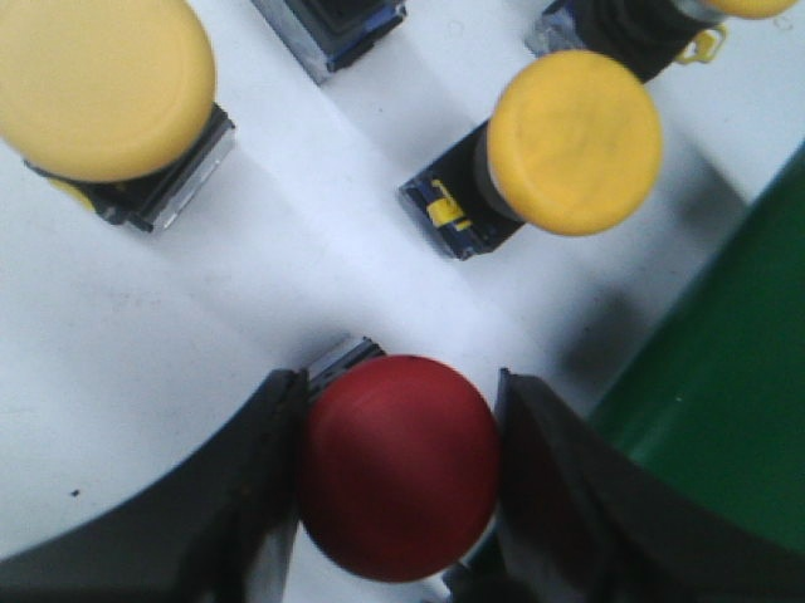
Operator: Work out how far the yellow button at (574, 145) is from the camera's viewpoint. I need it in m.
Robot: 0.126 metres
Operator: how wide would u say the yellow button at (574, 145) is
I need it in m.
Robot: 0.038 metres
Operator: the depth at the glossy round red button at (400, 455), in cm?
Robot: 10.9 centimetres
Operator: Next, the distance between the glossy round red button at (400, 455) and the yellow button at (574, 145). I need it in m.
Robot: 0.070 metres
